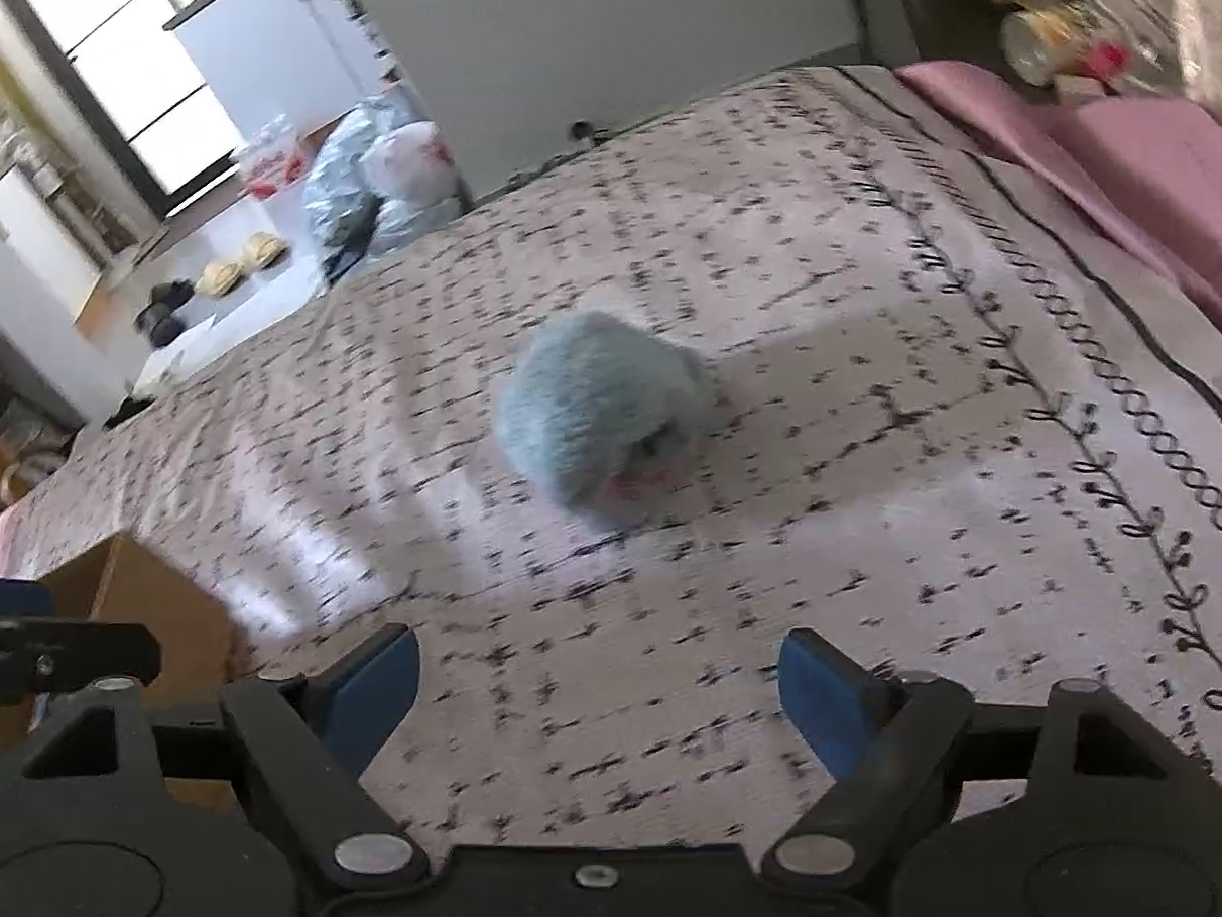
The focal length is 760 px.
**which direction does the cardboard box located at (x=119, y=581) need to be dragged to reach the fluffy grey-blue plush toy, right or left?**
right

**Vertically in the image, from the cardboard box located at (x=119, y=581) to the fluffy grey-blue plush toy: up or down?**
up

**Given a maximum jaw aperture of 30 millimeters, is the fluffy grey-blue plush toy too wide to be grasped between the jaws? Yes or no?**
yes

